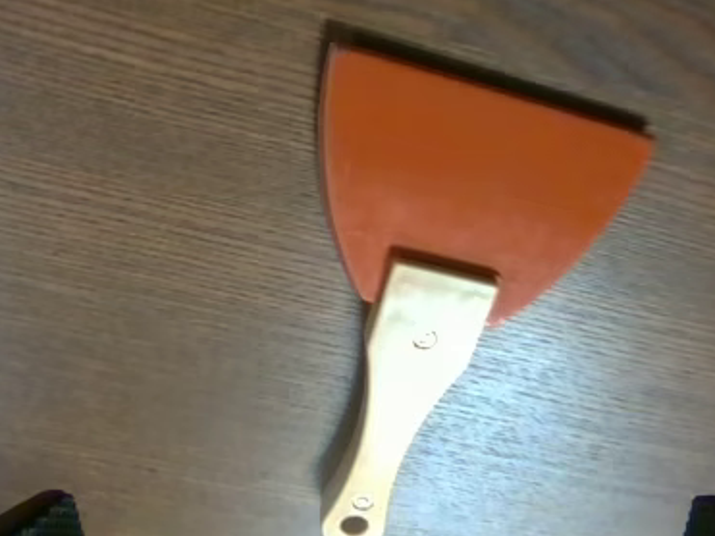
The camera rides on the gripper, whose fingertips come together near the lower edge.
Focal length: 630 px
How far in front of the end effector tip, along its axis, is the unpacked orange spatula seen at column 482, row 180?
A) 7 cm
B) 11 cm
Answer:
B
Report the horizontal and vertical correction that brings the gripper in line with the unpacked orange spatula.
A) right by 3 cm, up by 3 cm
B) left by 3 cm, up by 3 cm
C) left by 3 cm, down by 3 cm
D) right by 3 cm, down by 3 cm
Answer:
A
